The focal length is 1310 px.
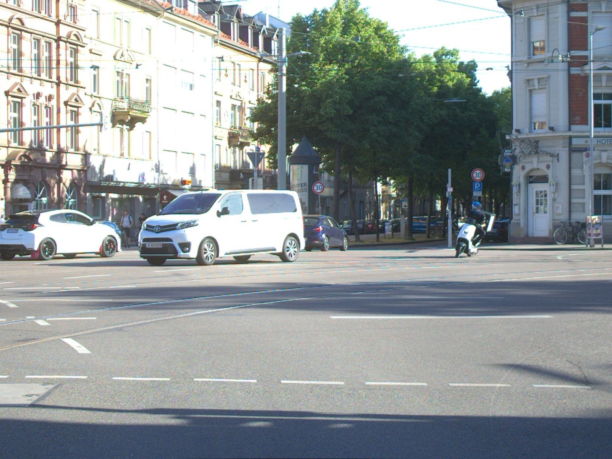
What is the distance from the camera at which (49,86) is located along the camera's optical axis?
233 feet

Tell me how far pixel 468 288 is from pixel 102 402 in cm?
1361

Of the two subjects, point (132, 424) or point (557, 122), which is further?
point (557, 122)

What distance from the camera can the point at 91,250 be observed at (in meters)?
37.9

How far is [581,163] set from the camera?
57678mm

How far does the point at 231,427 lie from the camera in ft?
28.7

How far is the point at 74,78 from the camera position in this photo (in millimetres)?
73403

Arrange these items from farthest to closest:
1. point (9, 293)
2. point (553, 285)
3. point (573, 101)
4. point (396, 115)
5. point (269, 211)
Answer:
point (396, 115)
point (573, 101)
point (269, 211)
point (553, 285)
point (9, 293)

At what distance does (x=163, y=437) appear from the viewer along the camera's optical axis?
837cm

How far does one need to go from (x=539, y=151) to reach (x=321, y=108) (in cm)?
1284

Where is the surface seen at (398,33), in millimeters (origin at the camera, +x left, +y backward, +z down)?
(-4943, -70322, -10440)

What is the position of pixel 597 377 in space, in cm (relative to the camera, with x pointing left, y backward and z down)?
(-258, -1165, 130)

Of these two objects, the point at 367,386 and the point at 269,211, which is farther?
the point at 269,211

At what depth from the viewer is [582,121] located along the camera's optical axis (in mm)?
57747

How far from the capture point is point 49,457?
7.72 meters

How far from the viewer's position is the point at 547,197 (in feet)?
195

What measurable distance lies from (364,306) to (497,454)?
10.8 m

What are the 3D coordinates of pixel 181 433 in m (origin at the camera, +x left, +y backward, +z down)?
(0.81, -8.49, 1.31)

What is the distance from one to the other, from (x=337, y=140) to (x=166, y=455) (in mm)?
63029

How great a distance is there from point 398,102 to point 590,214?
15.0 meters

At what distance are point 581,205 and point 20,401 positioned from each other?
50400 mm

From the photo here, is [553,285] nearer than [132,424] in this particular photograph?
No

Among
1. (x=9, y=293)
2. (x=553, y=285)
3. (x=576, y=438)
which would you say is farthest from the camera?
(x=553, y=285)
